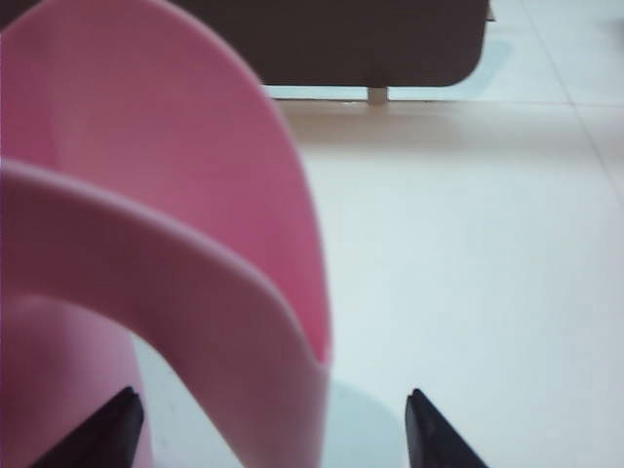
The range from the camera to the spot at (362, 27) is 455mm.
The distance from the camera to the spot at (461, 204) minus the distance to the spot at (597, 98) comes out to -111mm.
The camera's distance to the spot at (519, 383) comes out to 246mm.
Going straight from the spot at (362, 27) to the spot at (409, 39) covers 50mm.
